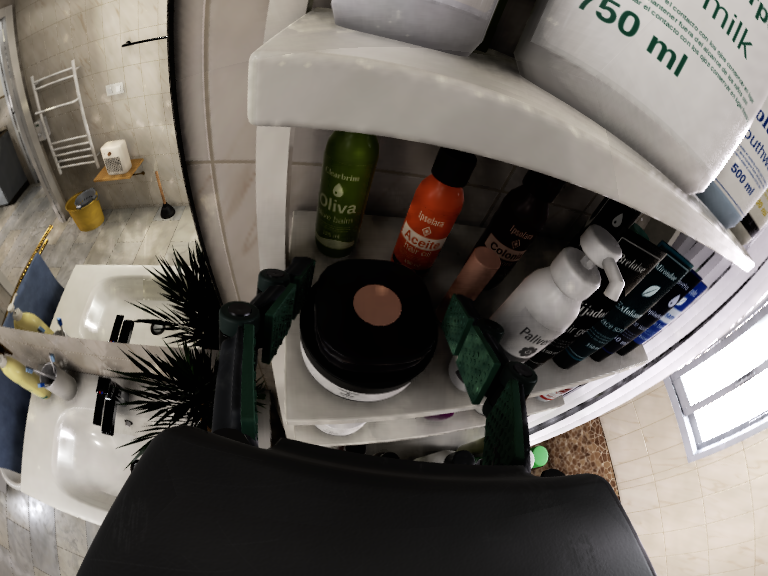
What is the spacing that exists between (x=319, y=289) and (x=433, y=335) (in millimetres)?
71

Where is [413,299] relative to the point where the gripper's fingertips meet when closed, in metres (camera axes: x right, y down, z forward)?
(0.020, -0.003, 0.017)

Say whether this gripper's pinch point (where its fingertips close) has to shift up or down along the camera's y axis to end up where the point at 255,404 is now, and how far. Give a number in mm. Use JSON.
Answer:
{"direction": "down", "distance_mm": 21}

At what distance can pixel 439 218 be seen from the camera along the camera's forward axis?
0.677 feet

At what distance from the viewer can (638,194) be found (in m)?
0.066

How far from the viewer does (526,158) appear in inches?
2.19

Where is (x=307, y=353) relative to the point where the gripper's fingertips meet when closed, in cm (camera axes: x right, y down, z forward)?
(-4.4, 2.8, 0.5)

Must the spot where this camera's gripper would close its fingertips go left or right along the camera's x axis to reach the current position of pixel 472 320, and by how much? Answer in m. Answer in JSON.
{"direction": "right", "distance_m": 0.048}

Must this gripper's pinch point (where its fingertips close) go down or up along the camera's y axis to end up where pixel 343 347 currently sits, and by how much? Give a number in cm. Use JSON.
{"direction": "down", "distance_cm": 2.1}

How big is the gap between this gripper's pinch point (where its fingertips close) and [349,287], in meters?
0.024

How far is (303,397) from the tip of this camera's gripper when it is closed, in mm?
81

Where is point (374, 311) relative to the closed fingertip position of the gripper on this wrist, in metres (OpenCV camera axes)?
(-0.004, 0.003, 0.005)

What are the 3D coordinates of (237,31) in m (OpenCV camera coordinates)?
(-0.104, -0.182, 0.146)

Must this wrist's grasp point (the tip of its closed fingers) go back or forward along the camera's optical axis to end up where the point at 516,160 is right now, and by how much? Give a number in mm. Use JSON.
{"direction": "back", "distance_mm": 114}

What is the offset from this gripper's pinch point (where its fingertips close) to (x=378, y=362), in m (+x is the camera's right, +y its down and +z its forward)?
(-0.001, 0.029, -0.012)

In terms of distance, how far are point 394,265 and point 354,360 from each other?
0.237 feet

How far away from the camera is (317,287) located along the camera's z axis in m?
0.176

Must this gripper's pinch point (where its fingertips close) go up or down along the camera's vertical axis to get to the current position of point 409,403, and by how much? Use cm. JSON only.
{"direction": "down", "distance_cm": 6.9}

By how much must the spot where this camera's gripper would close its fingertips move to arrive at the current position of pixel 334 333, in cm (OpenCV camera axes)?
(-2.5, 1.4, -0.9)

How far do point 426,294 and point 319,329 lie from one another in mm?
71
